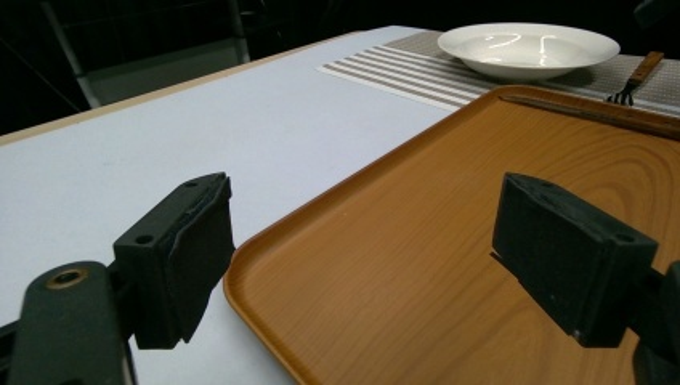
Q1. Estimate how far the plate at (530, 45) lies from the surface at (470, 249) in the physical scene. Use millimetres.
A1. 427

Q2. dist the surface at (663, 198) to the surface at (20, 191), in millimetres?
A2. 515

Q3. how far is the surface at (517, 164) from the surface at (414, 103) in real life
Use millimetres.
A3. 153

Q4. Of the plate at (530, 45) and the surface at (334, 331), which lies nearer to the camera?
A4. surface at (334, 331)

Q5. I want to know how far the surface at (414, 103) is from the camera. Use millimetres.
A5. 401

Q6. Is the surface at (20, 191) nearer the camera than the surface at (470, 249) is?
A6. no

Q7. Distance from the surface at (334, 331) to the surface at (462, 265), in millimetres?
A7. 85

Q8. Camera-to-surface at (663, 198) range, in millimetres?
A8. 241

